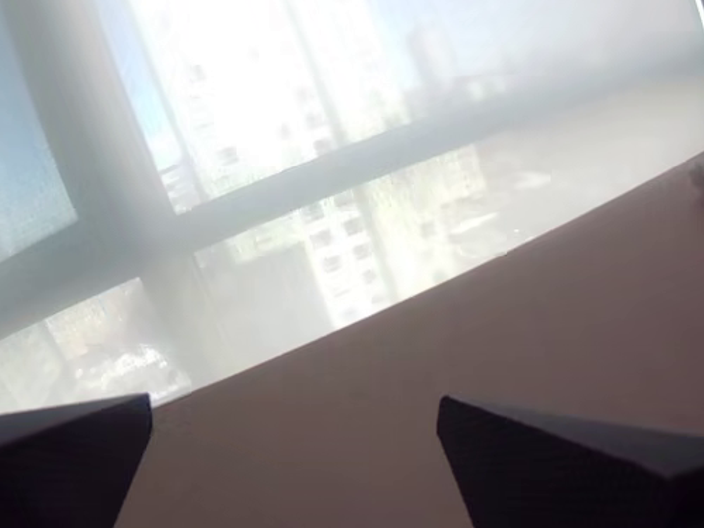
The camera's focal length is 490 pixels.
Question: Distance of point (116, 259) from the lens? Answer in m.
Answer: 0.615 m

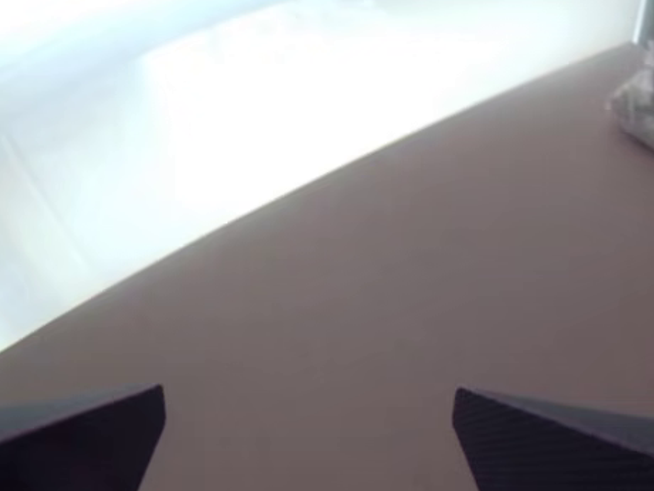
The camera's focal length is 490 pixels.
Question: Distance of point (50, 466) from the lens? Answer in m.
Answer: 0.060 m

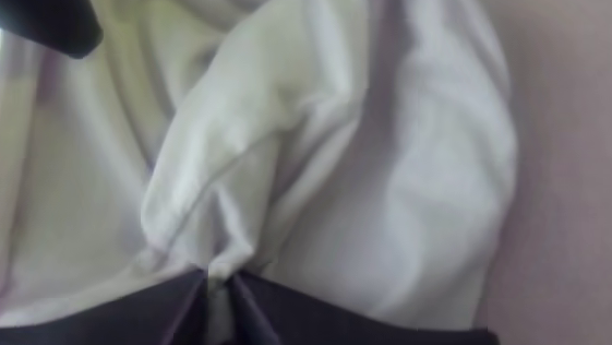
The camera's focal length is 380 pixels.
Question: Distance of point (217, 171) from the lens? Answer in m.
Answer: 0.097 m

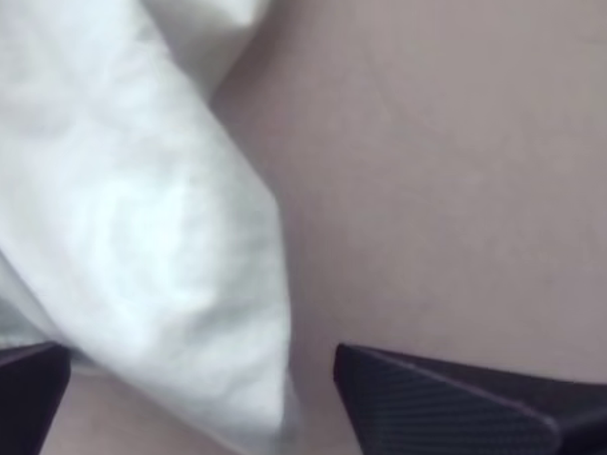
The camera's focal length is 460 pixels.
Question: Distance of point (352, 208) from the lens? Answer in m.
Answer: 0.139 m

